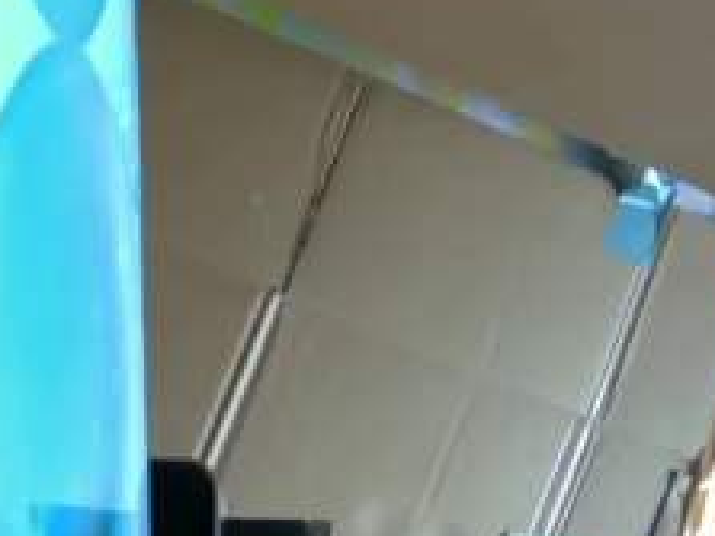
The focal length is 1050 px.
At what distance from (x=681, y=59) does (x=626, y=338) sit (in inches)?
13.20

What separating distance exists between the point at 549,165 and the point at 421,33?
230mm

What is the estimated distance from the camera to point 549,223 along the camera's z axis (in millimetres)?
1011

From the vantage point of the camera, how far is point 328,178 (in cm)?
96.2

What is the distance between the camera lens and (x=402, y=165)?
979 mm

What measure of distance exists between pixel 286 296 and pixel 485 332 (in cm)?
18.2

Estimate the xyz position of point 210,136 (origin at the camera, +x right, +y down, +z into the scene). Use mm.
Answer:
(-132, -118, 934)

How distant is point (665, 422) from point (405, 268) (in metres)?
0.272

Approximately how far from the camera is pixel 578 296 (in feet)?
3.330

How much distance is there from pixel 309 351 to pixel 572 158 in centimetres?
29.5

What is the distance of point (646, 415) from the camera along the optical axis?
1.026 metres

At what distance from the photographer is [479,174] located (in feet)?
3.267

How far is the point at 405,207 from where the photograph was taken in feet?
3.211

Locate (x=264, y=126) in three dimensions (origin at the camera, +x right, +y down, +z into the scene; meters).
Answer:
(-0.085, -0.126, 0.948)

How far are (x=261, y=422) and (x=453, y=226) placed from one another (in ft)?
0.810

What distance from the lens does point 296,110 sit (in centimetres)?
95.6

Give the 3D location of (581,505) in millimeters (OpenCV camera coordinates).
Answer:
(193, 213, 1009)

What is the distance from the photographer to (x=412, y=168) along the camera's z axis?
98.1 centimetres
